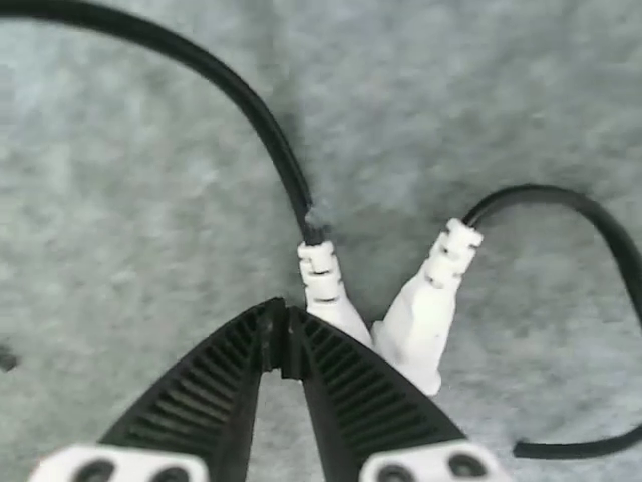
Which is closest to the camera between the spot at (x=130, y=48) and the spot at (x=174, y=362)? Format: JSON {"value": "spot at (x=130, y=48)"}
Please tell me the depth of the spot at (x=54, y=133) as seen from the camera. Answer in centimeters. Format: JSON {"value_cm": 10.5}
Tell me how far it is between the spot at (x=174, y=362) and the twin plug near (x=426, y=316). Answer in centimeters. Format: JSON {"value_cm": 7.7}
What is the depth value of the twin plug near (x=426, y=316), in centimeters? Format: JSON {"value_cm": 10.8}
